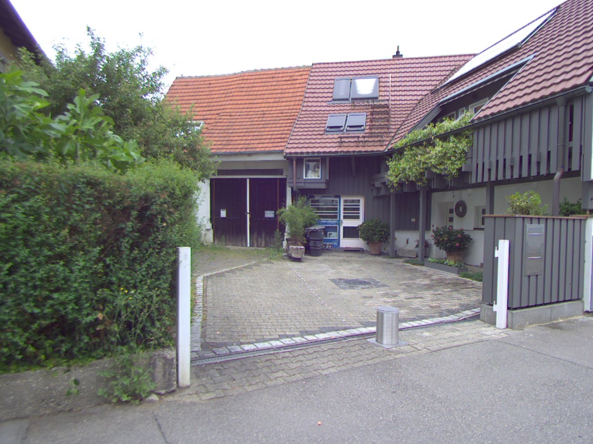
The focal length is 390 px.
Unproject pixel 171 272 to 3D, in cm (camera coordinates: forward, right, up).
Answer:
(330, -106, -41)

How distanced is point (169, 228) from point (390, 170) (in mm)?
10511

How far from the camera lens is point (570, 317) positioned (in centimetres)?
644

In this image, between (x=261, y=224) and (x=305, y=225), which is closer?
(x=305, y=225)

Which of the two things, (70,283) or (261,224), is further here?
(261,224)

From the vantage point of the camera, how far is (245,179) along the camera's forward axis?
16.4m

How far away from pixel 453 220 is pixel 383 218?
8.67ft

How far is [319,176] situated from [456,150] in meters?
5.98

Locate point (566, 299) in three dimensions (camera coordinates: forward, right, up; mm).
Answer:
(6538, 4508, -1252)

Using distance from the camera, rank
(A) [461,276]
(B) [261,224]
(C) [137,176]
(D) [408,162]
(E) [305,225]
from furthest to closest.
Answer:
1. (B) [261,224]
2. (E) [305,225]
3. (D) [408,162]
4. (A) [461,276]
5. (C) [137,176]

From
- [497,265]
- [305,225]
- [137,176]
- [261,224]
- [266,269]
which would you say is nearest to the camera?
[137,176]

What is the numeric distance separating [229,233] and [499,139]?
11168 mm

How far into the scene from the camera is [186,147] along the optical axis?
11.9 metres

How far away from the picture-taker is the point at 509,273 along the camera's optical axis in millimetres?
5756

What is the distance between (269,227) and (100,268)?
1291cm

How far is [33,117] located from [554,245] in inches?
282

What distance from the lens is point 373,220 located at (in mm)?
14659

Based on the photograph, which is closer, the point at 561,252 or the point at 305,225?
the point at 561,252

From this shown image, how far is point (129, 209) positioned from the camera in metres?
2.97

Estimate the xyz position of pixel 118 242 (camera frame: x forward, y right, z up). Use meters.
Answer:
(2.97, -1.36, -0.15)

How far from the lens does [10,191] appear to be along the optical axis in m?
2.56

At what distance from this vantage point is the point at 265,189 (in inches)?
642

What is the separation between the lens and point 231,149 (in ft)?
50.1
